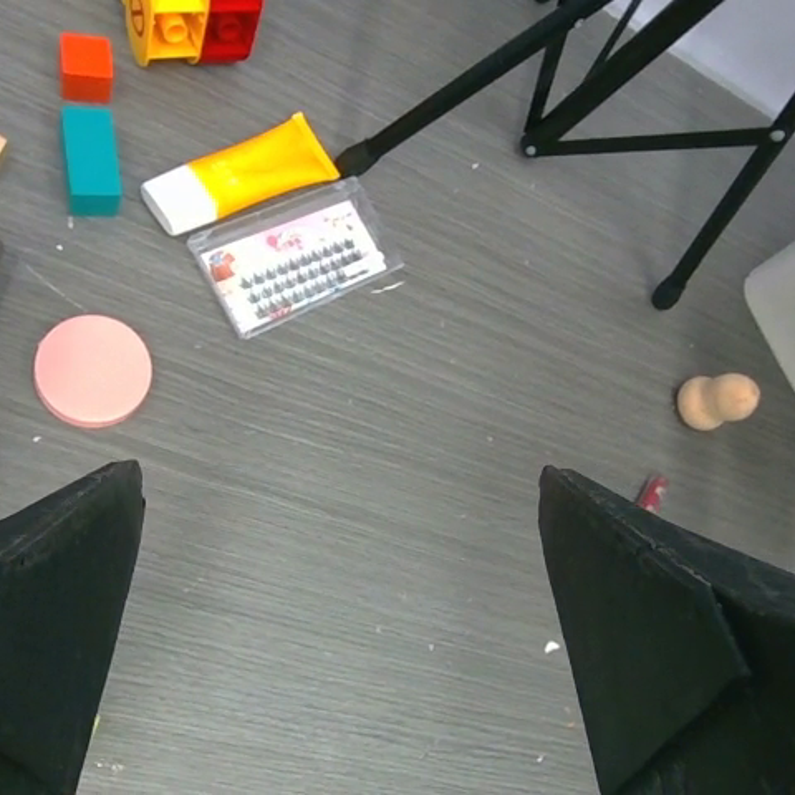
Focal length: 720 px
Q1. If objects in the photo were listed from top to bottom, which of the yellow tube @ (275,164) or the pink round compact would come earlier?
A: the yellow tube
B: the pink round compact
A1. A

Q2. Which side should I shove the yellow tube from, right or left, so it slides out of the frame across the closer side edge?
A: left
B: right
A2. B

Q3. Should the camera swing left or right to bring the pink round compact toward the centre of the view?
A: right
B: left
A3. B

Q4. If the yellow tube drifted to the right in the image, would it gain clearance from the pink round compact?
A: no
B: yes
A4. B

